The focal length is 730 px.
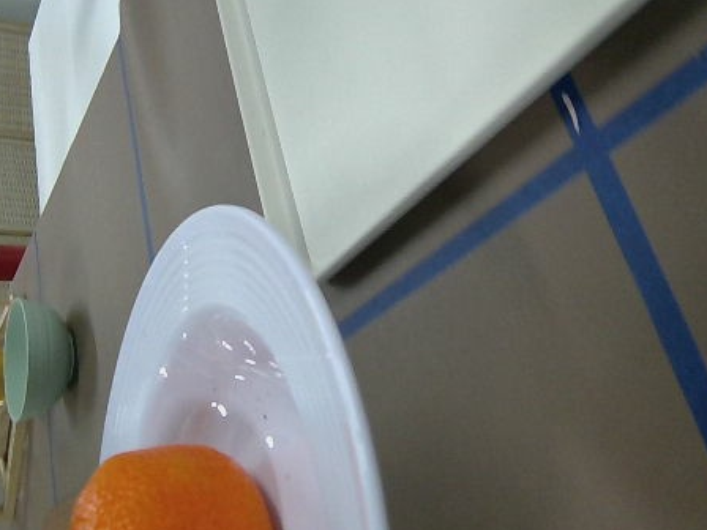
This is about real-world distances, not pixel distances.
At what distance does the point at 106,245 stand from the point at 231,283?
1.787 feet

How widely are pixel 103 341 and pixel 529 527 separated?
52.2cm

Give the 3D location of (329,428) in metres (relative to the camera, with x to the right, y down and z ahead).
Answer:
(-0.005, 0.031, 0.139)

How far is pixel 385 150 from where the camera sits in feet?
1.136

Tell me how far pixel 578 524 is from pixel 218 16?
15.58 inches

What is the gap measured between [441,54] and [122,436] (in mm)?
206

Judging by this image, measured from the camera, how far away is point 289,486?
0.207 meters

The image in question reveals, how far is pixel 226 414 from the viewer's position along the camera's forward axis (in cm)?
23.3

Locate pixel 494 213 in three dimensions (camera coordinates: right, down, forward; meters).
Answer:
(0.056, -0.020, 0.294)

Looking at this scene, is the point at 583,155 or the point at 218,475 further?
the point at 583,155

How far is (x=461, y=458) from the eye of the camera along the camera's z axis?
308 millimetres

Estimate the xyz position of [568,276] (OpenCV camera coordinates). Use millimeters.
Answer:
(76, 4, 267)

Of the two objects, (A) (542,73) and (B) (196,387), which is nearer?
(B) (196,387)

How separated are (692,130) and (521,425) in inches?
4.77

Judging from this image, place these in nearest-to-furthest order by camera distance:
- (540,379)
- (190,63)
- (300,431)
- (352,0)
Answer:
(300,431), (540,379), (352,0), (190,63)

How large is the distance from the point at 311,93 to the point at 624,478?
0.821 feet

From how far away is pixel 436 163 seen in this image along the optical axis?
1.043ft

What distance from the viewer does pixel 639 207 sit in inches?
9.65

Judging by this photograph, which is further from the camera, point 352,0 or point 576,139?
point 352,0

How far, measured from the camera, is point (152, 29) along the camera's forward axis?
604mm

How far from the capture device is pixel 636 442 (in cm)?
24.5

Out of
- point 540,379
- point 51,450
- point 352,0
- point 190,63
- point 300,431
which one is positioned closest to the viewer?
point 300,431

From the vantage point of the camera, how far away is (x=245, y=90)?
44.8cm
